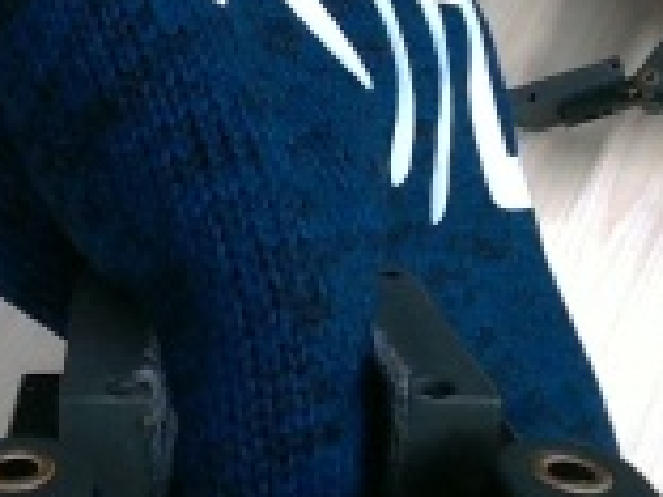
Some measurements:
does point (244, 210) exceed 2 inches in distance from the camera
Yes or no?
Yes.
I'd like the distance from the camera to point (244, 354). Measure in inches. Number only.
3
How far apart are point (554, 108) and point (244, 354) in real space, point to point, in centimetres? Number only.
27
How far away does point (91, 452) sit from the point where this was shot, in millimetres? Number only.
75
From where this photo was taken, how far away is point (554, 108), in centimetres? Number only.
33
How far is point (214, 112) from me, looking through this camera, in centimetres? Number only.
8
